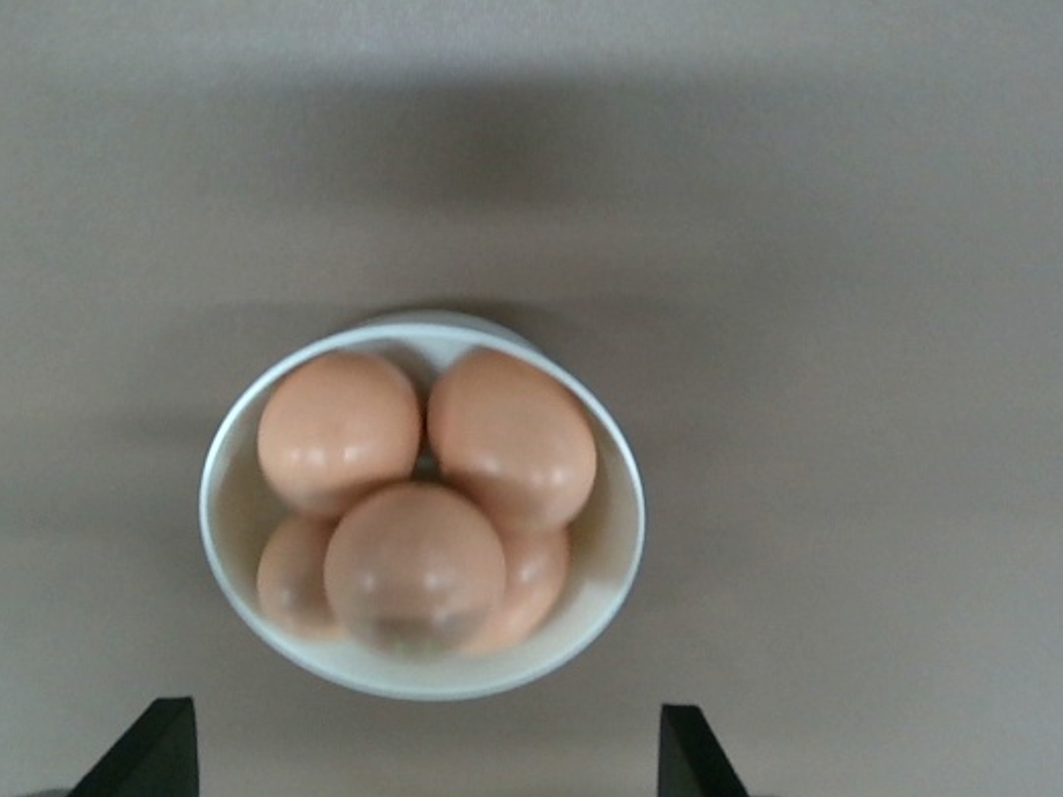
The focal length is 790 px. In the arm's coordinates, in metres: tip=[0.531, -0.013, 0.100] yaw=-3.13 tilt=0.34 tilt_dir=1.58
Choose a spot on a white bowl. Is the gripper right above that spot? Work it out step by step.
White bowl: at (610, 527)
Spot straight below the gripper: (441, 613)
Gap right in the picture ≈ 0.047 m
Gap up in the picture ≈ 0.002 m
Picture right, in the arm's axes = (cos(yaw), sin(yaw)) = (cos(-3.13), sin(-3.13)) = (-1.000, -0.012)
Picture up, in the arm's axes = (-sin(yaw), cos(yaw)) = (0.012, -1.000)
Move = gap right × picture right + gap up × picture up = 0.047 × (-1.000, -0.012) + 0.002 × (0.012, -1.000) = (-0.047, -0.003) m
Target = tip + move = (0.531, -0.013) + (-0.047, -0.003) = (0.484, -0.016) m
Distance to move = √((-0.047)² + (-0.003)²) = 0.047 m
Lined up (within 0.02 m)? 0.047 ≥ 0.02, so no
